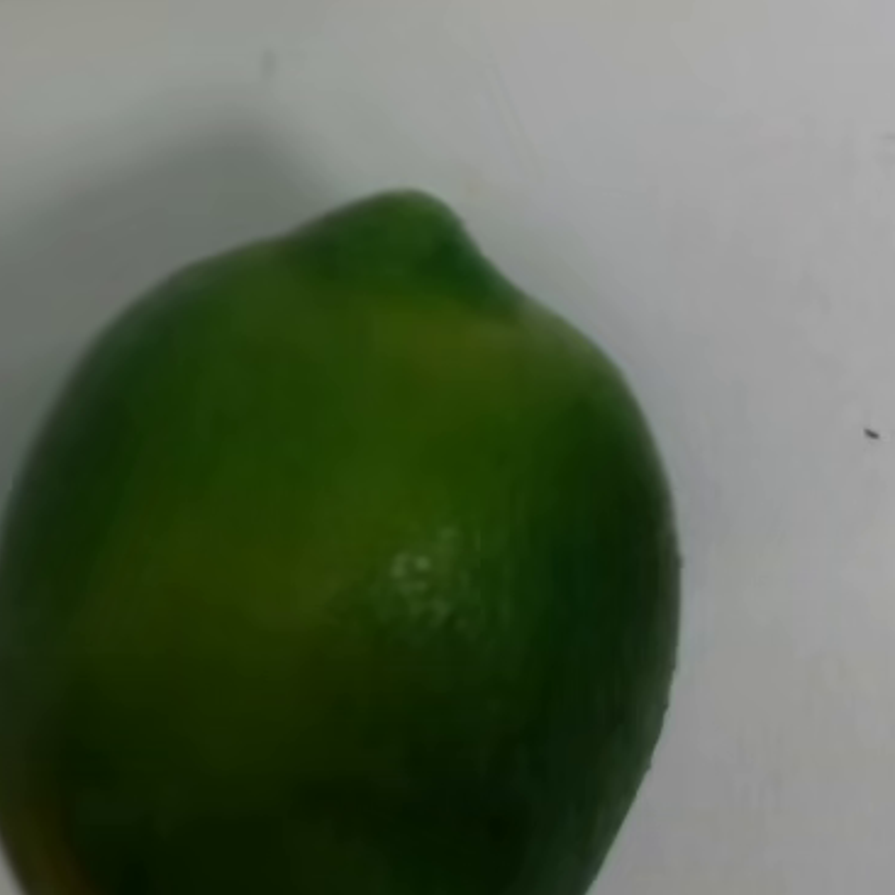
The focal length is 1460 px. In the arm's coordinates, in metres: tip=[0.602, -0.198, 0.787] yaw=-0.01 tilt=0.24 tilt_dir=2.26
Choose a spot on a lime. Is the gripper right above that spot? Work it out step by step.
Lime: pixel (332, 625)
Spot straight below the gripper: (375, 837)
Gap right in the image ≈ -0.004 m
Gap up in the image ≈ 0.018 m
Image right, in the arm's axes = (cos(yaw), sin(yaw)) = (cos(-0.01), sin(-0.01)) = (1.000, -0.010)
Image up, in the arm's axes = (-sin(yaw), cos(yaw)) = (0.010, 1.000)
Move = gap right × image right + gap up × image up = -0.004 × (1.000, -0.010) + 0.018 × (0.010, 1.000) = (-0.004, 0.018) m
Target = tip + move = (0.602, -0.198) + (-0.004, 0.018) = (0.598, -0.180) m
Length of the move = √((-0.004)² + 0.018²) = 0.018 m
Lined up (within 0.02 m)? 0.018 < 0.02, so yes
